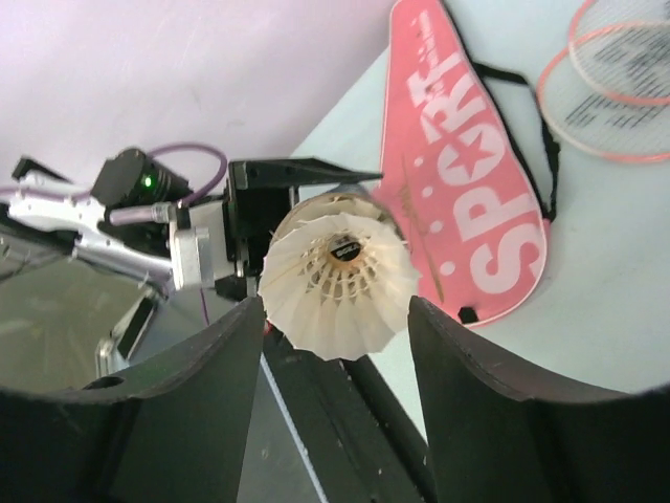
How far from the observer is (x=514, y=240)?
510mm

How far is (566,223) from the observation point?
505 mm

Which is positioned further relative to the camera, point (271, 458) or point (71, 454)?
point (271, 458)

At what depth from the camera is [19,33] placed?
0.619 metres

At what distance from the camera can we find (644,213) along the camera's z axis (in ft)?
1.508

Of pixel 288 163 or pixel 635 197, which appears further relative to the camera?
pixel 635 197

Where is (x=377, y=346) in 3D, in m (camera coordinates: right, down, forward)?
(0.017, 0.042, 0.185)

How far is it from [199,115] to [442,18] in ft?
1.637

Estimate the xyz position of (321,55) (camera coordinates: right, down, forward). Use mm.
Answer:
(-37, -417, 855)

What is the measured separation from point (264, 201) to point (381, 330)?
0.636ft

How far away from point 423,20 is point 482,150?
343mm

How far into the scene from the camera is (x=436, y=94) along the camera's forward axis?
26.87 inches

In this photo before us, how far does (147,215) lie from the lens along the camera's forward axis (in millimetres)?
299

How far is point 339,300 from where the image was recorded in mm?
191

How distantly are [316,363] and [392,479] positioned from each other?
0.203 meters

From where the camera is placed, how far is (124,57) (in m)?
0.698

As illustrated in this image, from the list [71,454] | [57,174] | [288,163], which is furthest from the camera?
[57,174]

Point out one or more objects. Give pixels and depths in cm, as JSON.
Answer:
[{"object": "white shuttlecock", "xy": [337, 275], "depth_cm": 19.5}, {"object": "pink bag", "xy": [461, 178], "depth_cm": 60.2}]
